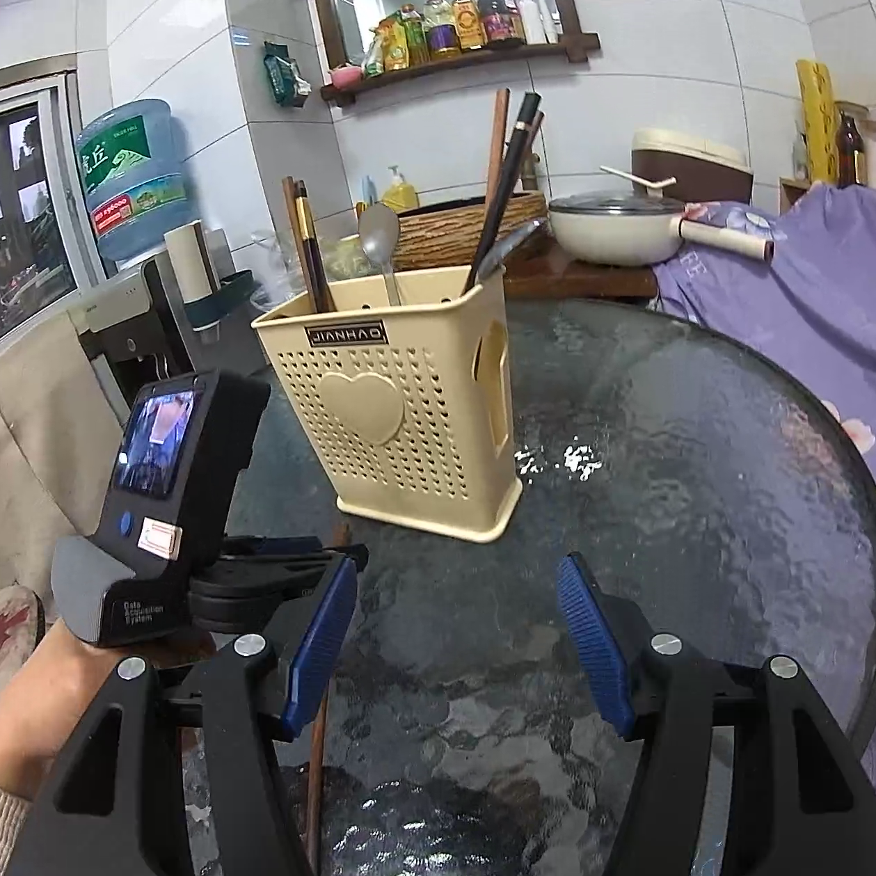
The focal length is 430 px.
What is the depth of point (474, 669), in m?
0.203
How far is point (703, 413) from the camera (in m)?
0.338
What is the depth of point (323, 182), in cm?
100.0
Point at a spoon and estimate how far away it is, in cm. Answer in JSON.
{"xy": [381, 241], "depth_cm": 24.6}
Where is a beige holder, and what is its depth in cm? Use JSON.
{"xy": [401, 411], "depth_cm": 22.7}
